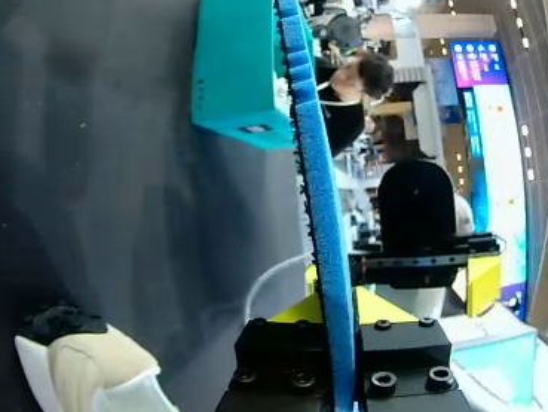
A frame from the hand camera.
Operator: Which is nearer to the camera, would you say: the point at (x=233, y=258) or the insole seen at (x=318, y=206)?
Options: the point at (x=233, y=258) | the insole seen at (x=318, y=206)
Robot: the insole seen at (x=318, y=206)
